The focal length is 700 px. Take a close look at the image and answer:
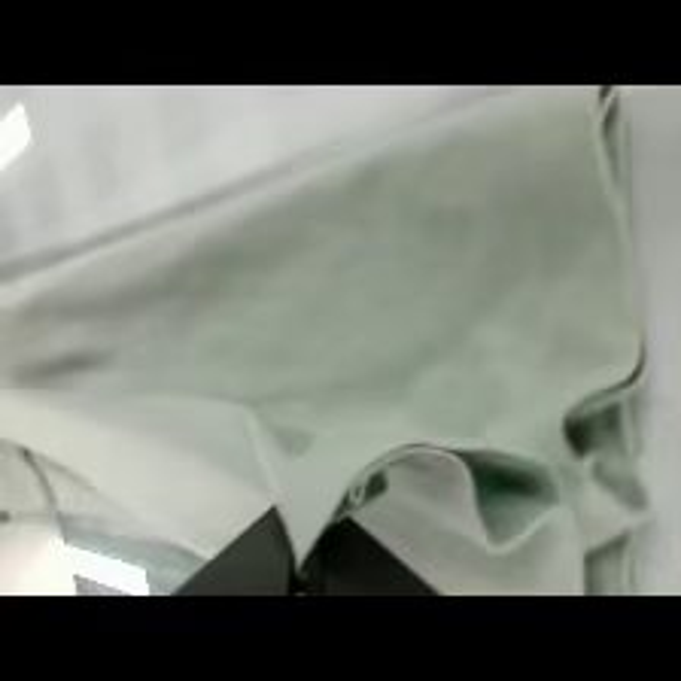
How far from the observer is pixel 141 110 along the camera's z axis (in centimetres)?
34.7

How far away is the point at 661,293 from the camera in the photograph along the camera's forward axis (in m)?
0.191

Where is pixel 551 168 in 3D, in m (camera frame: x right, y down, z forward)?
(0.074, -0.061, 0.203)

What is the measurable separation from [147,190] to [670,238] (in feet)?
0.822

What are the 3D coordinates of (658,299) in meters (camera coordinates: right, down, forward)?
(0.099, -0.022, 0.192)

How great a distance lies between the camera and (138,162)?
359 millimetres

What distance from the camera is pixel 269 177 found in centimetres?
28.7

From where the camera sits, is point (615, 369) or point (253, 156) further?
point (253, 156)

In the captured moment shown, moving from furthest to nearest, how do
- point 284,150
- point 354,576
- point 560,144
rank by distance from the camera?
point 284,150
point 560,144
point 354,576

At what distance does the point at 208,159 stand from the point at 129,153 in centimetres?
6.7

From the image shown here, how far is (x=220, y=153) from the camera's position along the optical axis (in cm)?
31.1

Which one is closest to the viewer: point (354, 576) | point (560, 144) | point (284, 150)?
point (354, 576)

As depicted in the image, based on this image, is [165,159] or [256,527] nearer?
[256,527]

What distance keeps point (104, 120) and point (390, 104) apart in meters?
0.196

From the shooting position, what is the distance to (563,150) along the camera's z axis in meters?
0.199

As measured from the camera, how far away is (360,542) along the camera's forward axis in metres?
0.157

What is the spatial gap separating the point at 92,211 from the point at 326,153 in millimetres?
186

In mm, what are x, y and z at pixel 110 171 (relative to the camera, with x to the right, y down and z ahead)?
(-100, -112, 379)

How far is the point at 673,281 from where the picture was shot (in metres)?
0.188

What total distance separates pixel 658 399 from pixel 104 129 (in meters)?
0.305

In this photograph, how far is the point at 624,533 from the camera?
0.697 feet

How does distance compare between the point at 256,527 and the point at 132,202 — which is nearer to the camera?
the point at 256,527

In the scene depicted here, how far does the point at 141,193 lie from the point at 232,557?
260mm
